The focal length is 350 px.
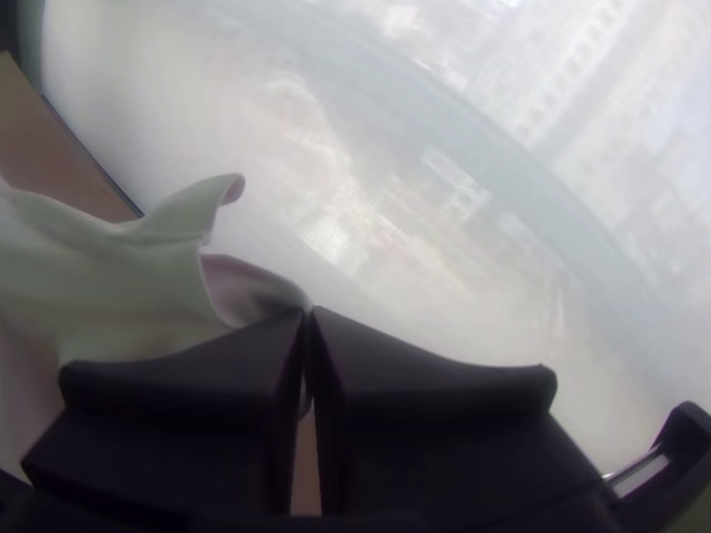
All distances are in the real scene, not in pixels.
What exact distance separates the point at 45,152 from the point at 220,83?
286 mm

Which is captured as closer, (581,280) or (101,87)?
(581,280)

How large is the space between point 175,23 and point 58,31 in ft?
1.84

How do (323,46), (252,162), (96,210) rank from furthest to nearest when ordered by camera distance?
(252,162)
(323,46)
(96,210)

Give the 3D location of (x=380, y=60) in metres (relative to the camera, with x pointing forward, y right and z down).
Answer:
(0.372, 0.037, -0.246)

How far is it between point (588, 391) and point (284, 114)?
65.5 cm

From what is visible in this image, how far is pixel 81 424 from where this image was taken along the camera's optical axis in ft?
0.11

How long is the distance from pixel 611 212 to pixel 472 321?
0.25 metres

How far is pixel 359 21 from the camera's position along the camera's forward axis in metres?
0.35

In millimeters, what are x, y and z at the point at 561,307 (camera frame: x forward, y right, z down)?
(438, 295, 67)

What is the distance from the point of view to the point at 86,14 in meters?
0.47

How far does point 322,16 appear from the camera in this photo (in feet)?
1.19

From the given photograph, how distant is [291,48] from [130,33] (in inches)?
15.35

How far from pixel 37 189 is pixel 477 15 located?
550 millimetres

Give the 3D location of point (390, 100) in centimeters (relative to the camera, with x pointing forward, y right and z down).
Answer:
(39.5, 4.7, -20.1)

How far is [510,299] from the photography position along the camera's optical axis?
46.3 cm

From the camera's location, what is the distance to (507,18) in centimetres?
29.6

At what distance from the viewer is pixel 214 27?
1.336ft

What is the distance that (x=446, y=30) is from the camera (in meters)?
0.33

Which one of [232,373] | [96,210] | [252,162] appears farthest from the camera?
[252,162]

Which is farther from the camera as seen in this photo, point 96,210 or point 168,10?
point 168,10

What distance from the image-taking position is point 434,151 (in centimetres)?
40.8

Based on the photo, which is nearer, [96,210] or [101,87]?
[96,210]
